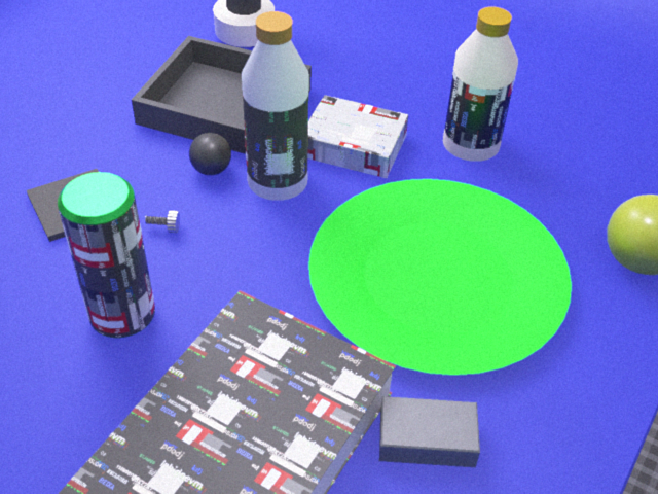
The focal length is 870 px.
Q1. need distance the block located at (429, 432) to the bottle located at (276, 111)
A1. 29.7 cm.

Q2. Quick one: depth of the can located at (108, 253)?
A2. 62.3 cm.

Q3. I need to know: is the block located at (429, 432) over 84 cm from the camera? Return a boolean.
A3. False

Q4. please estimate depth for the bottle located at (276, 111)
A4. 73.7 cm.

Q5. distance camera the surface at (60, 346)
A5. 68.9 cm.

Q6. Which one is closer up, the surface at (281, 294) or the surface at (360, 421)?
A6. The surface at (360, 421).

Q7. At what distance from the camera does the surface at (250, 267) appear?
A7. 75.2 cm.

Q8. Range to the surface at (145, 376)?
A8. 67.2 cm.

